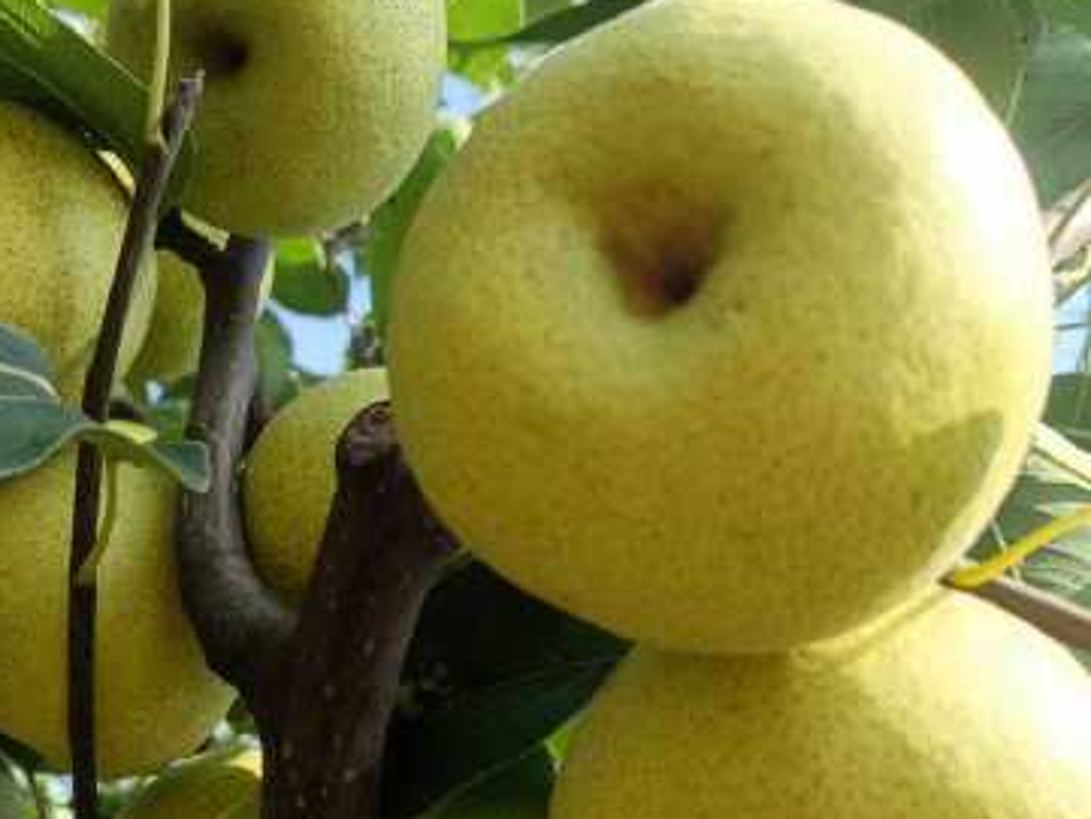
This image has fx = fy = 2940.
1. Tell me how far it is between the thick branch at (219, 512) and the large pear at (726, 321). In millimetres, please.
~186 millimetres
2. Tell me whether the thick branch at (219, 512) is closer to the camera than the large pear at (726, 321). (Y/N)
N
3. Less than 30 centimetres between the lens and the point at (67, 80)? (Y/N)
N
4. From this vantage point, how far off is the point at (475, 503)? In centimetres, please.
~46.1 centimetres
